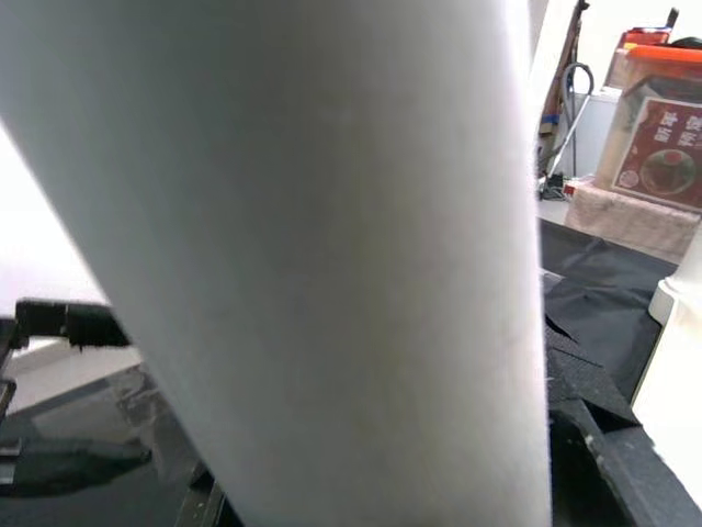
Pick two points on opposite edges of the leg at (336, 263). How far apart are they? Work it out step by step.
Physical span ≈ 5.6 cm
Opposite edges: (86, 263), (539, 263)
Span in the image = 539 − 86 = 453 px
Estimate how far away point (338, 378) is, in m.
0.051
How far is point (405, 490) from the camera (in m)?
0.059
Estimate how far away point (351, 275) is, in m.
0.046
